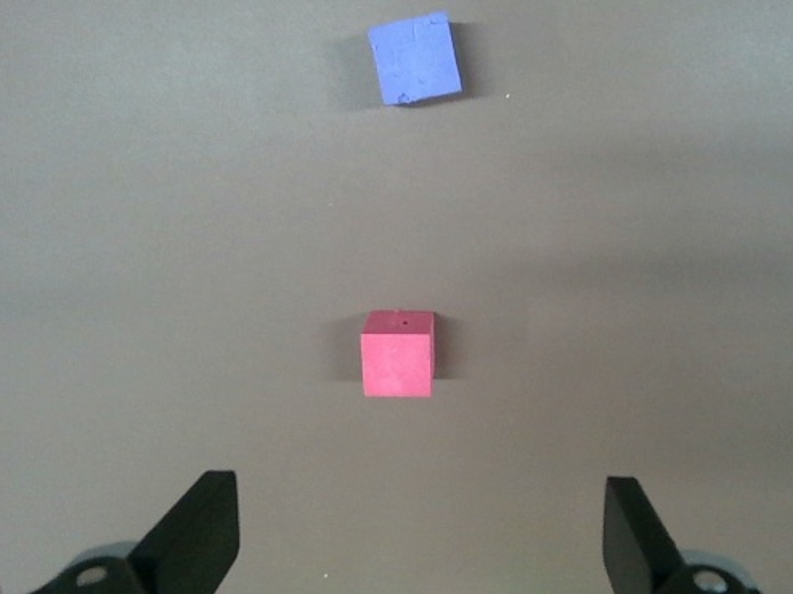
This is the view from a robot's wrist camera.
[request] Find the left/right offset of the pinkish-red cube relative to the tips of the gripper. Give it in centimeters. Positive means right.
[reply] -4.5
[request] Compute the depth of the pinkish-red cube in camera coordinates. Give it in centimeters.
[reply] 53.4
